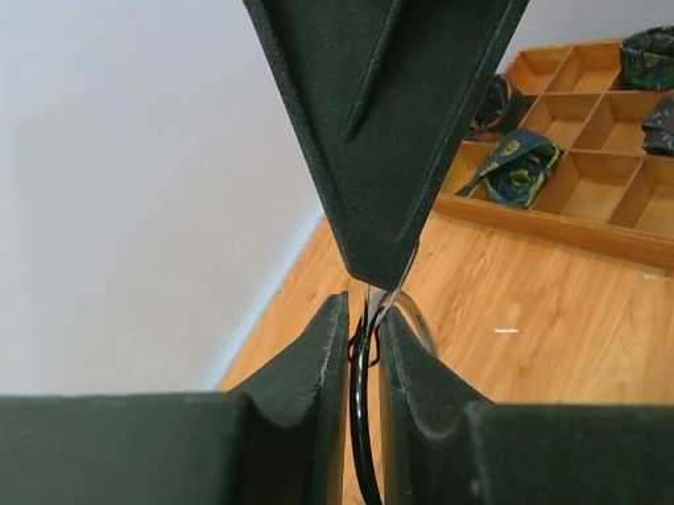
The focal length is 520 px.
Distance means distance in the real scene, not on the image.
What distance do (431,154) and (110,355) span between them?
2.312ft

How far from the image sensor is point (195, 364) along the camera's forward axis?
31.17 inches

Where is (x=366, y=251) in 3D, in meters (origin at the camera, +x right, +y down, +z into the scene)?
(0.007, 0.000, 0.119)

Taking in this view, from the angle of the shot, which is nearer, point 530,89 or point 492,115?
point 492,115

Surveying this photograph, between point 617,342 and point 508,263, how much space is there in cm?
15.6

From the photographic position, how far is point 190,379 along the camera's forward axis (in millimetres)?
790

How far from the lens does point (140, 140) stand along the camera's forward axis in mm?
707

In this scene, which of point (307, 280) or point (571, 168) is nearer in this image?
point (571, 168)

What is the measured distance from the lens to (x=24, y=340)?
0.654 metres

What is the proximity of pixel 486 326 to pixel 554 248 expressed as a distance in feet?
0.365

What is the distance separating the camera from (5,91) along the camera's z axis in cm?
60.9

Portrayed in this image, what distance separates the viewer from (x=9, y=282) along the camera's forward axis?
2.089ft

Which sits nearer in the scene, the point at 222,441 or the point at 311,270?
the point at 222,441

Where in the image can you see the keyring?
(362, 426)

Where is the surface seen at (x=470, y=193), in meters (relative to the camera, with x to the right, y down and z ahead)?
(0.159, -0.070, 0.604)

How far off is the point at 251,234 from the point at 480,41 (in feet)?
2.408

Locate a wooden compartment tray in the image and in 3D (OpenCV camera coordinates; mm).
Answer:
(596,208), at (274, -46, 527)

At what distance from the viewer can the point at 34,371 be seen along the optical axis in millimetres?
664

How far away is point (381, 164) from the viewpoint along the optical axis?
0.379 ft
